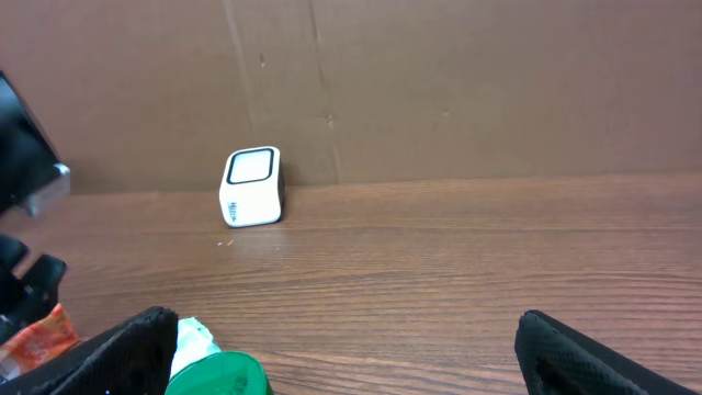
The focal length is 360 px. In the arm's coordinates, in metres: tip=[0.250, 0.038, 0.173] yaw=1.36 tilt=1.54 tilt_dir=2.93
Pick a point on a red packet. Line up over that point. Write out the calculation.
Red packet: at (47, 338)
Spot straight below the gripper: below the picture
Gap right in the picture ≈ -0.318 m
Gap up in the picture ≈ 0.177 m
Picture right, in the arm's axes = (cos(yaw), sin(yaw)) = (cos(1.36), sin(1.36)) = (0.209, 0.978)
Picture up, in the arm's axes = (-sin(yaw), cos(yaw)) = (-0.978, 0.209)
Move = gap right × picture right + gap up × picture up = -0.318 × (0.209, 0.978) + 0.177 × (-0.978, 0.209) = (-0.240, -0.274) m
Goal = tip + move = (0.250, 0.038) + (-0.240, -0.274) = (0.010, -0.236) m
Distance to move = √((-0.240)² + (-0.274)²) = 0.364 m
Lined up to begin with (within 0.02 m)? 0.364 ≥ 0.02, so no
